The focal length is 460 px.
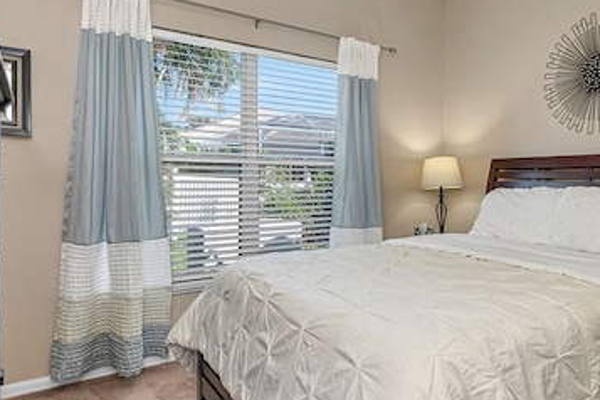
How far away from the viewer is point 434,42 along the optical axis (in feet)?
13.7

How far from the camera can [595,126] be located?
2.89 meters

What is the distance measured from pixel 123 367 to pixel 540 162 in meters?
3.04

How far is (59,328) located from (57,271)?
0.31m

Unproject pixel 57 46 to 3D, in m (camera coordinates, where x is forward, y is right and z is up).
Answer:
(2.85, -1.31, 0.87)

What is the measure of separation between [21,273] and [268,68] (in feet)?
6.45

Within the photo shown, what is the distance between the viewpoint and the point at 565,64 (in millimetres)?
3063

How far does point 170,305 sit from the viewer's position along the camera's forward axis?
10.4ft

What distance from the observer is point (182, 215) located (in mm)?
3290

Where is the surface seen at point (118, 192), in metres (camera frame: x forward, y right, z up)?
(2.91, -1.00, 0.05)

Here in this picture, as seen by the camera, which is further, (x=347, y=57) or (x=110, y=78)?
(x=347, y=57)

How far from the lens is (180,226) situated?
329 cm

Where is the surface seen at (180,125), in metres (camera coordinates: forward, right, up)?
(3.24, -0.75, 0.50)

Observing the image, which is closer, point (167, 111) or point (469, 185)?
point (167, 111)

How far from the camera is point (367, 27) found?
379cm

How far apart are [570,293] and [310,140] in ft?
8.01

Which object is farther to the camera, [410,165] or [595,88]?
[410,165]

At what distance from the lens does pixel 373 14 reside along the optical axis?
381cm

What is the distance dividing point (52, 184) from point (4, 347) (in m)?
0.90

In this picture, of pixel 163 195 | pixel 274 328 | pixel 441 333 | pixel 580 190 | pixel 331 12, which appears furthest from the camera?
pixel 331 12

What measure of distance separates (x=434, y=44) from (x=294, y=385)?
359cm

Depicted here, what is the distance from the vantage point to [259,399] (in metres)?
1.75

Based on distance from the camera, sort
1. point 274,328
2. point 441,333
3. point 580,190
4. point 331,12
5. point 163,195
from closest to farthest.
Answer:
point 441,333 → point 274,328 → point 580,190 → point 163,195 → point 331,12
